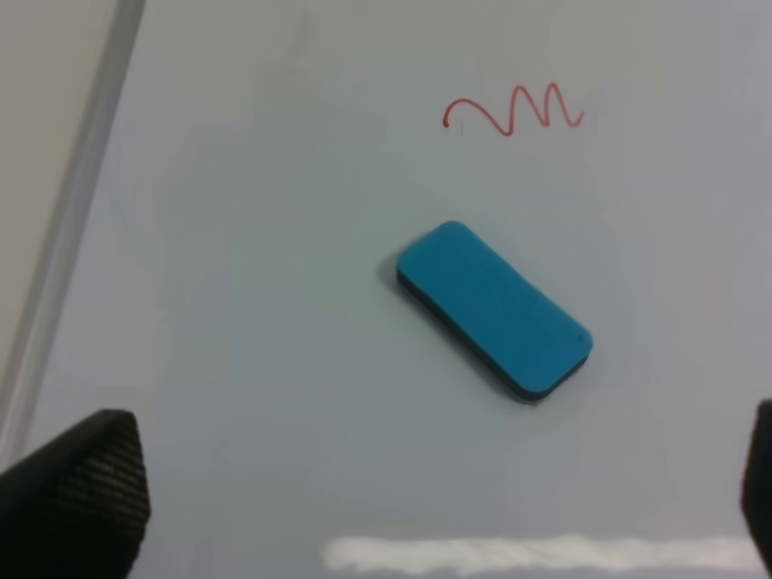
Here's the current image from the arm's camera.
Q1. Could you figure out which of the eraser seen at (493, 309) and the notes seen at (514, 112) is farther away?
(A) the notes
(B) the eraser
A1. A

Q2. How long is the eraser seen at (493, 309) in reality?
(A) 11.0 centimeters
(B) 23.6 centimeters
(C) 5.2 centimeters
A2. A

